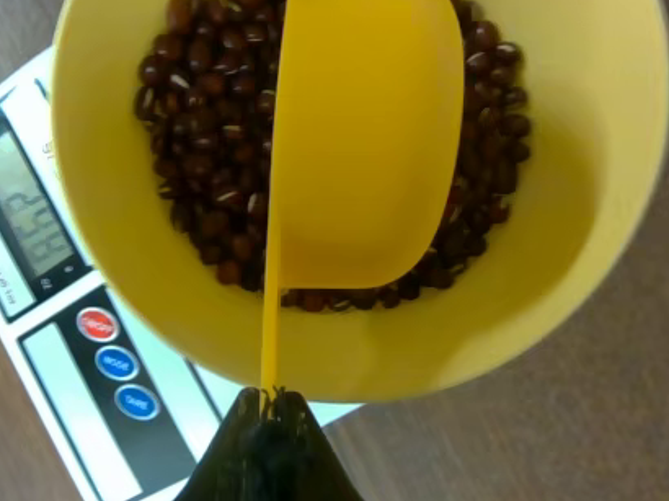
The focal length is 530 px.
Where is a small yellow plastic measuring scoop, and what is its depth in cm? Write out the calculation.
Position in the image: (369, 85)
Endpoints: (273, 167), (449, 182)
Apparent size = sqrt((449 - 273)^2 + (182 - 167)^2) = 177 px
True size: about 3.4 cm
Distance from the camera = focal length * true size / apparent size = 530 * 3.4 / 177 = 10.2 cm
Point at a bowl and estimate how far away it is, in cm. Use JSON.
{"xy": [206, 314], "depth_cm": 12.1}
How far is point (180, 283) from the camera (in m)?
0.126
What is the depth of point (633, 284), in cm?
17.1
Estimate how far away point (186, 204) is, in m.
0.140
